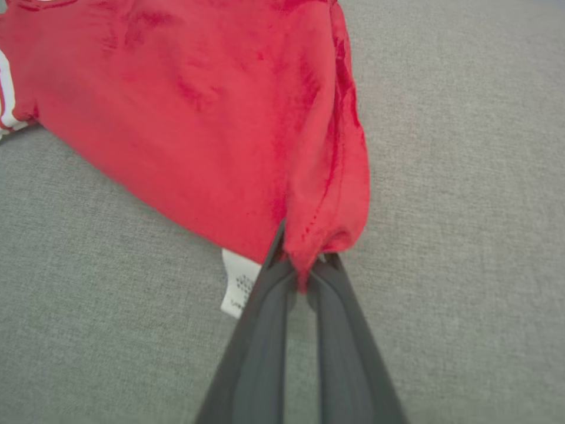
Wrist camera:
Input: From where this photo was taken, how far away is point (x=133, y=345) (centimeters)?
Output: 14.6 cm
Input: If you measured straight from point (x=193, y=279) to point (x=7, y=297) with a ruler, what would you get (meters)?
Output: 0.102 m
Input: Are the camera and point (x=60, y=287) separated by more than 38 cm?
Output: no
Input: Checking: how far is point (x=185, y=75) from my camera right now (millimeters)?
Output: 204 mm
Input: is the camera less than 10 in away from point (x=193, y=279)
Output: yes
